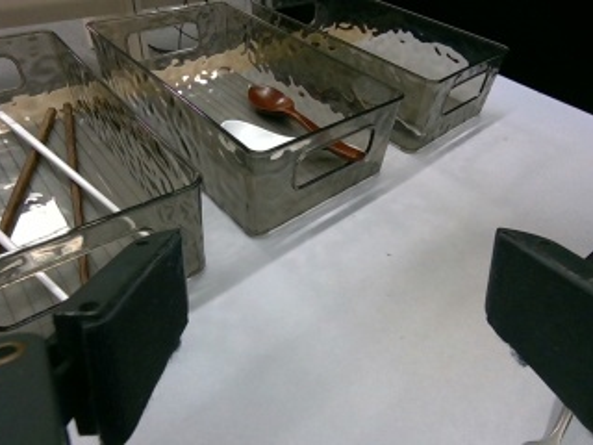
Operator: Does the point at (x=293, y=319) appear deeper in the image than the point at (x=464, y=50)? (yes/no)
Robot: no
Operator: Does the point at (x=560, y=177) appear deeper in the image than the point at (x=380, y=273)? (yes/no)
Robot: yes
Operator: Does the point at (x=341, y=89) appear deeper in the image than the point at (x=567, y=360)? (yes/no)
Robot: yes
Operator: Where along the depth axis is the point at (x=10, y=149), counting from the camera? Answer in cm. Leave out the unit.
Robot: 34.6
